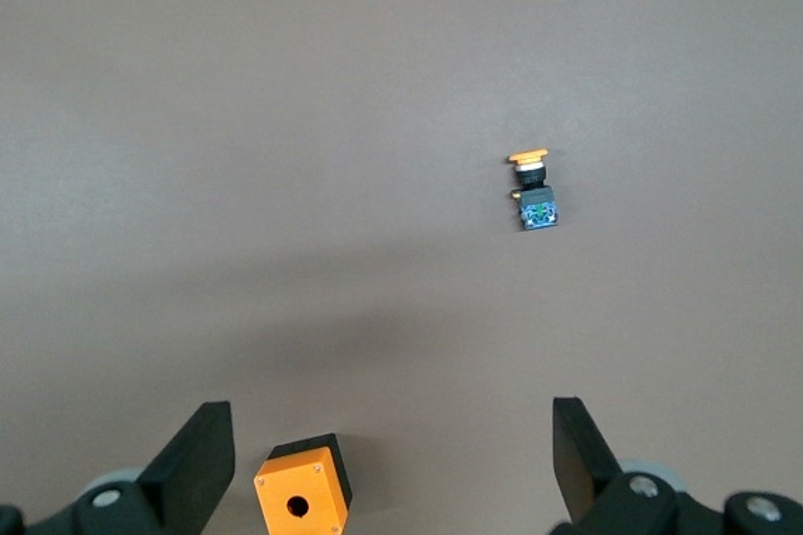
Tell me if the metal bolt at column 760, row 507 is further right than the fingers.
Yep.

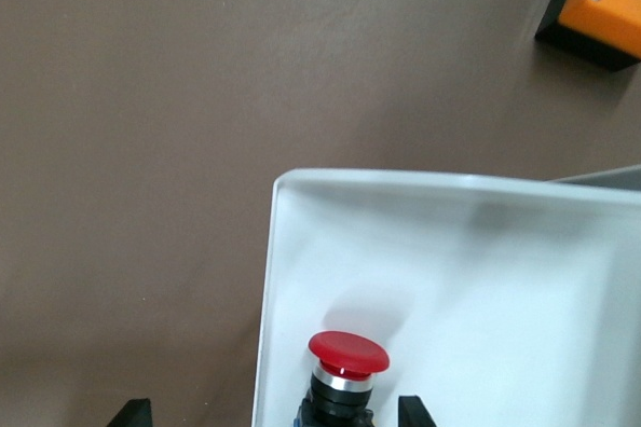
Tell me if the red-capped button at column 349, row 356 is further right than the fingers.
Yep.

